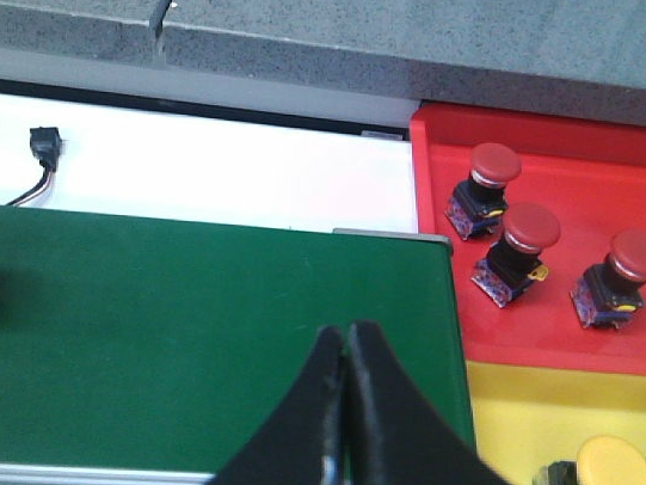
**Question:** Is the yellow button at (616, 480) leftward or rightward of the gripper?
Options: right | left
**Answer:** right

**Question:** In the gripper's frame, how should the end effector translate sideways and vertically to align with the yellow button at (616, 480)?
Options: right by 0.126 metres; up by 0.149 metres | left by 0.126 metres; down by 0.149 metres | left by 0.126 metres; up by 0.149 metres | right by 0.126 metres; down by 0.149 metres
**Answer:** right by 0.126 metres; down by 0.149 metres

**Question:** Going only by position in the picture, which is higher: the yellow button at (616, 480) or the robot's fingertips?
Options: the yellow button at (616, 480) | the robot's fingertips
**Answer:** the robot's fingertips

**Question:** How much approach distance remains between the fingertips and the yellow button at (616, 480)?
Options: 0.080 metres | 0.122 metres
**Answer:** 0.122 metres

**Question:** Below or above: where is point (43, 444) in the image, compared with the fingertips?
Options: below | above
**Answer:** below

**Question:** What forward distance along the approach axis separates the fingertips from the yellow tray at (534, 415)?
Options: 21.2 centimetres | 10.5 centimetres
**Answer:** 21.2 centimetres

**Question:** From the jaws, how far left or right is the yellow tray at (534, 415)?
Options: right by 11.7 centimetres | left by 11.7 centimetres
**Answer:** right by 11.7 centimetres

